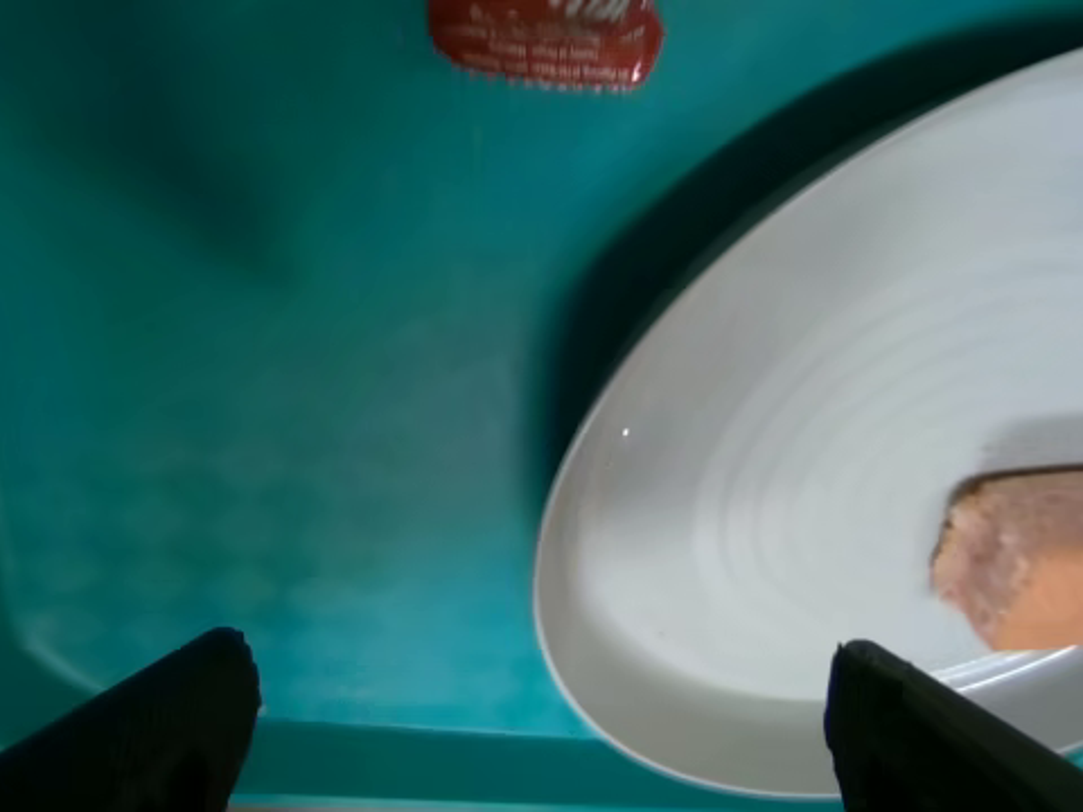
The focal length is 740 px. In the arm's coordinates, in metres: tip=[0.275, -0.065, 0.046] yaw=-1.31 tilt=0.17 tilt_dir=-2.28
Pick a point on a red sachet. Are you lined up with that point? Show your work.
Red sachet: at (569, 43)
Spot straight below the gripper: (513, 427)
Offset right in the picture ≈ 0.007 m
Offset up in the picture ≈ 0.069 m
Picture right, in the arm's axes = (cos(yaw), sin(yaw)) = (cos(-1.31), sin(-1.31)) = (0.258, -0.966)
Picture up, in the arm's axes = (-sin(yaw), cos(yaw)) = (0.966, 0.258)
Move = offset right × picture right + offset up × picture up = 0.007 × (0.258, -0.966) + 0.069 × (0.966, 0.258) = (0.068, 0.011) m
Goal = tip + move = (0.275, -0.065) + (0.068, 0.011) = (0.343, -0.054) m
Length of the move = √(0.068² + 0.011²) = 0.069 m
Lined up (within 0.02 m)? 0.069 ≥ 0.02, so no
